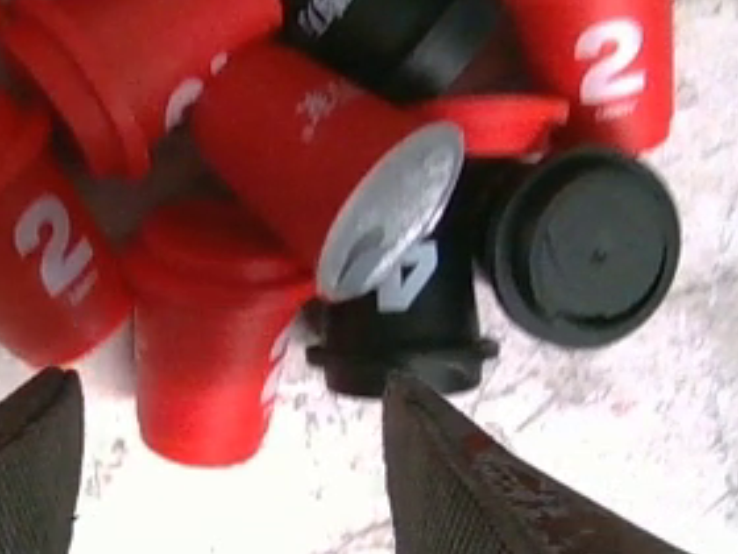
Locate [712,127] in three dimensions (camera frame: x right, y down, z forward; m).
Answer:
(0.075, -0.033, 0.237)

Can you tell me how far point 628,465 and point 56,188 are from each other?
0.148 metres

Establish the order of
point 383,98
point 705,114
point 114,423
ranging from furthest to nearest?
point 705,114 > point 114,423 > point 383,98

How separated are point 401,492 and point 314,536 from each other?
0.093 m

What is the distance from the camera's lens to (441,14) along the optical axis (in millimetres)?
178

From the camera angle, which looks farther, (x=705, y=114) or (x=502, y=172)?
(x=705, y=114)

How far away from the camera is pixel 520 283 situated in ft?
0.614

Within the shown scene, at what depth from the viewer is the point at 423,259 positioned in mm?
187

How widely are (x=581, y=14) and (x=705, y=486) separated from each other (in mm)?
123

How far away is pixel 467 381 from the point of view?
19.6 centimetres

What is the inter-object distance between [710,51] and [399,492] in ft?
0.459

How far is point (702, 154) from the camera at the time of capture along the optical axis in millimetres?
237

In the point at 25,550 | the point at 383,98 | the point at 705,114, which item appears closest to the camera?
the point at 25,550

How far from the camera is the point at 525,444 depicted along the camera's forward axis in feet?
0.776

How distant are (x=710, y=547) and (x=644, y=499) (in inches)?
0.94

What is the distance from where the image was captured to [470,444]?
11.4cm

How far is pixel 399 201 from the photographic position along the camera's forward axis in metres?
0.169

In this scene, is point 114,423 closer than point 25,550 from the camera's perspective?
No

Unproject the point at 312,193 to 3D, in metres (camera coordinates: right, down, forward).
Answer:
(-0.009, -0.013, 0.160)

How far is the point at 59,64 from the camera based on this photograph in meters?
0.157

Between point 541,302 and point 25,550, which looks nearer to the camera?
point 25,550

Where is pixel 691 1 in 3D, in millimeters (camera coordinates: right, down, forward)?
(68, -59, 229)

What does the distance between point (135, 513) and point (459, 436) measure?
4.48 inches
